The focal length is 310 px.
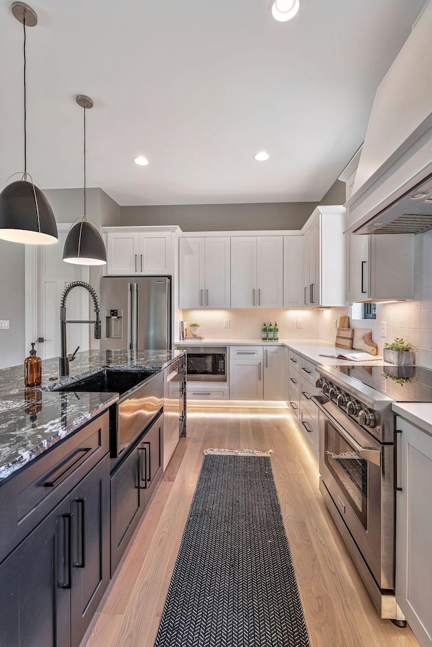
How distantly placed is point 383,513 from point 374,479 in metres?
0.12

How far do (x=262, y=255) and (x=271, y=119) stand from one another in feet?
6.13

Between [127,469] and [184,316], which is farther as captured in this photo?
[184,316]

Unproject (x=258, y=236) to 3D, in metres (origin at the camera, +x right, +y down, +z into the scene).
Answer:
(0.59, -1.19, 4.29)

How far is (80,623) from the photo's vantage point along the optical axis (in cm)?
104

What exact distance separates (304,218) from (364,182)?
3020 millimetres

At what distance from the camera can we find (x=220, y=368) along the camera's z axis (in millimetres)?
4055

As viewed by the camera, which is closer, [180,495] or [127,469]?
[127,469]

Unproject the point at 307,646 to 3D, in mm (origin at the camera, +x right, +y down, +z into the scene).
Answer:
(344, 1218, 1174)

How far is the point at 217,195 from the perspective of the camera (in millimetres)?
4285

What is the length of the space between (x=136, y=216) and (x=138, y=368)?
3.28m

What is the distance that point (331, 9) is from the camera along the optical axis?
164cm

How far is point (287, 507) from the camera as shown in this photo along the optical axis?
6.73ft

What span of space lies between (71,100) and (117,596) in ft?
10.4

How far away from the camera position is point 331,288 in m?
3.28

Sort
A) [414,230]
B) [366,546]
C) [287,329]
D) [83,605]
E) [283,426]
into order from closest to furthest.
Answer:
1. [83,605]
2. [366,546]
3. [414,230]
4. [283,426]
5. [287,329]

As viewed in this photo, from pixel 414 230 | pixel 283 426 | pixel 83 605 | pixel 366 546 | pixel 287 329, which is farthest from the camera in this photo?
pixel 287 329

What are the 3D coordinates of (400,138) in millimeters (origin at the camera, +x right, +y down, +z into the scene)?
(766, -769, 1294)

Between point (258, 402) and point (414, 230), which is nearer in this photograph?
point (414, 230)

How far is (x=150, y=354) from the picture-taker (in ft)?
9.12

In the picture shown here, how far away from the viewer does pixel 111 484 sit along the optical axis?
1338 mm

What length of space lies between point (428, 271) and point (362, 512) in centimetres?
147

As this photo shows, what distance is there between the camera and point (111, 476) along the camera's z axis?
52.8 inches
